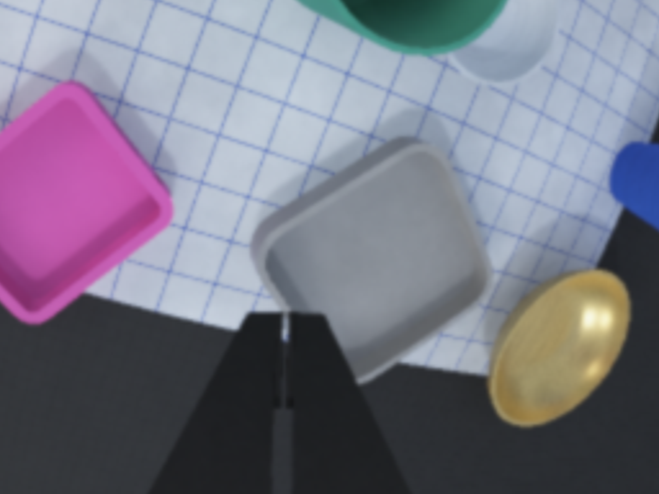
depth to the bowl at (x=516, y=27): 33.1 cm
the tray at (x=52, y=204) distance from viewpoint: 28.7 cm
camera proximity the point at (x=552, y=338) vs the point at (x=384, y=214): The point at (x=384, y=214)
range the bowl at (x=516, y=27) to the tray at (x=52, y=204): 29.4 cm
